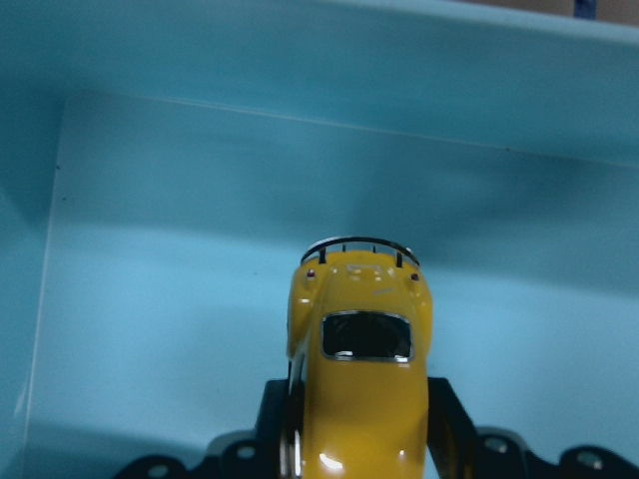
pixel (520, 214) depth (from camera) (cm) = 20.5
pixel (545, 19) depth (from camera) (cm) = 10.5
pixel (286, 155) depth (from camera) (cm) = 20.7
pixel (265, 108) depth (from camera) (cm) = 20.2
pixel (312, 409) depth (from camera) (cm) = 12.9
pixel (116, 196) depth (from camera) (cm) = 21.2
